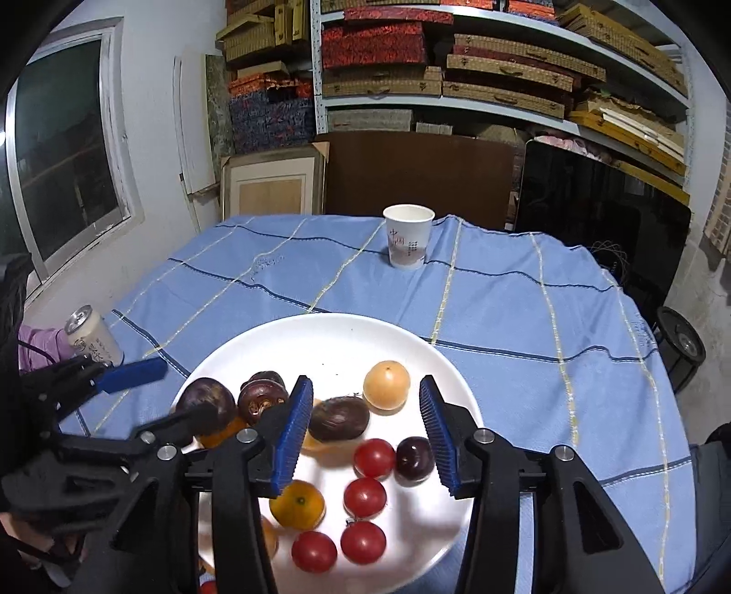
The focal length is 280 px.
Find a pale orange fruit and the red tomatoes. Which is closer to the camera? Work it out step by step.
Pale orange fruit: at (386, 385), depth: about 21.4 cm
Red tomatoes: at (373, 458), depth: about 16.9 cm
Compare the depths: 16.9 < 21.4
Closer to the camera: red tomatoes
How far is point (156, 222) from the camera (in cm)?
105.3
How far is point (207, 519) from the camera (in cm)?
13.8
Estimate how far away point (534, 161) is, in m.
0.832
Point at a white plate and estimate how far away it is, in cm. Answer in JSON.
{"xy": [329, 338], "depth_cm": 27.8}
